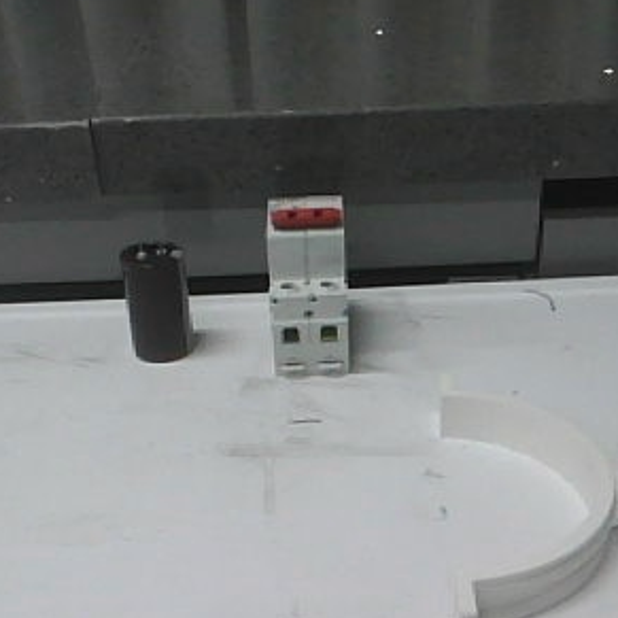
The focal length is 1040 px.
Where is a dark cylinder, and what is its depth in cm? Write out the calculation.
Position in the image: (153, 304)
Edge pixels: (150, 243), (164, 362)
Span in the image = √((164 - 150)² + (362 - 243)²) = 120 px
Physical span ≈ 5.6 cm
Depth = focal length · physical span / span in the image = 1040 · 5.6 / 120 = 48.5 cm
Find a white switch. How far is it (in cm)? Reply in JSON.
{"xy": [309, 285], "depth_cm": 46.9}
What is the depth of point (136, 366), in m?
0.504
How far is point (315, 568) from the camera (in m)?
0.374
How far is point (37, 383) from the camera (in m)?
0.492
